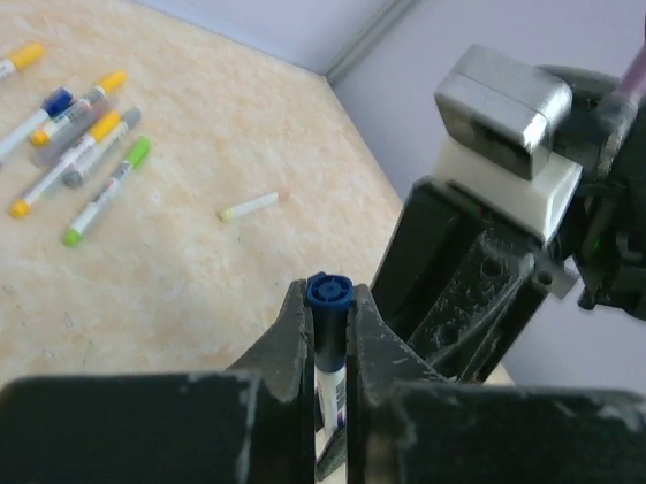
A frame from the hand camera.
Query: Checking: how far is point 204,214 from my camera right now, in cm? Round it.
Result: 43 centimeters
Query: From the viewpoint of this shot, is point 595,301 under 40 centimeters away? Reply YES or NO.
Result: YES
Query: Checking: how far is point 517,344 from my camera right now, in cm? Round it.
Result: 76 centimeters
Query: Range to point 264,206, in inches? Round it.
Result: 20 inches
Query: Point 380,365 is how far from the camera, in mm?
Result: 82 millimeters
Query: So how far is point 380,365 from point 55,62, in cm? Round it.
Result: 45 centimeters
